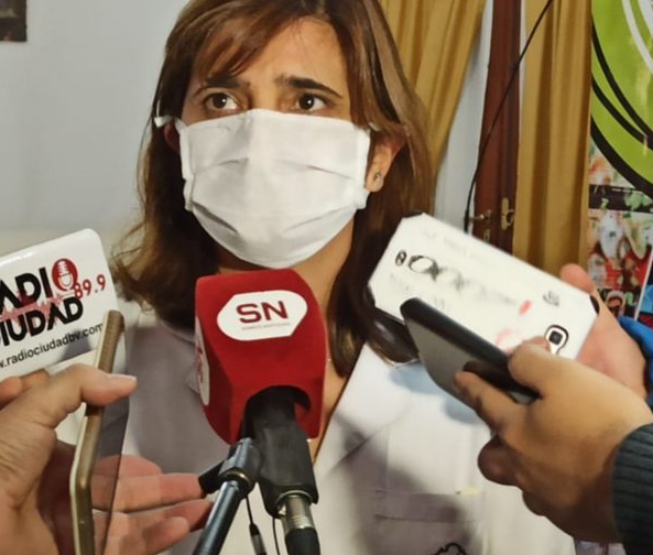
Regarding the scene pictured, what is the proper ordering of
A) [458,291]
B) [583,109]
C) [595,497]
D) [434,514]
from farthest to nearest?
[583,109]
[434,514]
[458,291]
[595,497]

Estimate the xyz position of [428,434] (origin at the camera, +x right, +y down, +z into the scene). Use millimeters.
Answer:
(112, 172, 1275)

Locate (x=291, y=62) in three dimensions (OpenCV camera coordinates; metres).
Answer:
(-0.04, -0.24, 1.31)

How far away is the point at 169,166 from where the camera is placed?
146 centimetres

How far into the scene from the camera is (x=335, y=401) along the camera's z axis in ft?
4.30

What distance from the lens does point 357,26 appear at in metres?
1.32

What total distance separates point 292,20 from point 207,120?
148mm

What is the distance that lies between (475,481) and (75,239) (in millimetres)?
505

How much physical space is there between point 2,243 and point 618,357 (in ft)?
8.04

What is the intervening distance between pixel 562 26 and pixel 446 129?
593 millimetres

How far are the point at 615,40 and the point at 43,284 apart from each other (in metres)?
2.01

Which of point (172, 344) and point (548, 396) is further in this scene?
point (172, 344)

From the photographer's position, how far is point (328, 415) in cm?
128

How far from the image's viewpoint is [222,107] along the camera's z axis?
1341 mm

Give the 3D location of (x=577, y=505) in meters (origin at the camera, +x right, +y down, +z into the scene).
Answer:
(0.19, 0.17, 0.85)

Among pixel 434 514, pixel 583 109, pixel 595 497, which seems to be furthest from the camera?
pixel 583 109

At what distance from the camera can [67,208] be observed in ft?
14.9

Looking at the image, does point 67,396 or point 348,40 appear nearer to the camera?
point 67,396

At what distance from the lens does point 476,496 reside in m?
1.24

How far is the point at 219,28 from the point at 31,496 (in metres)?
0.58

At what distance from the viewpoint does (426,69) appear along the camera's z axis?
461cm

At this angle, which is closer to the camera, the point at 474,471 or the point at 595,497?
the point at 595,497

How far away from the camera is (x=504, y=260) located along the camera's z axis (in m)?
1.01
